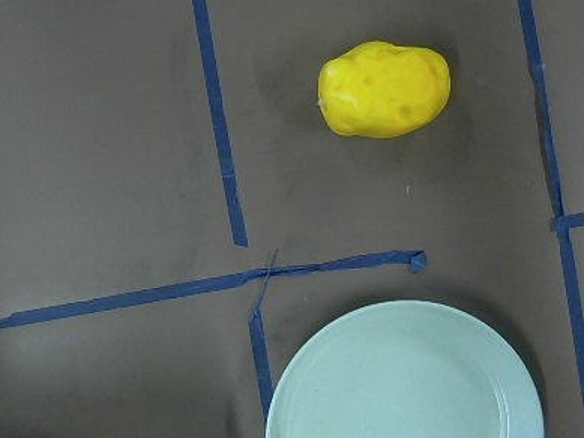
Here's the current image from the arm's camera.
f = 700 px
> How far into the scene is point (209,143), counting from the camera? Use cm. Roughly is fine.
51 cm
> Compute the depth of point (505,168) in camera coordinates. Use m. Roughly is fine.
0.53 m
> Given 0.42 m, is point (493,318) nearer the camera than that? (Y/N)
N
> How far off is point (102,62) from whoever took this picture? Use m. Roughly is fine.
0.50 m
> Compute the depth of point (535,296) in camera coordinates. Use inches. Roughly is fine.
21 in
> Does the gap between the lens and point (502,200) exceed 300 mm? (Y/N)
Y
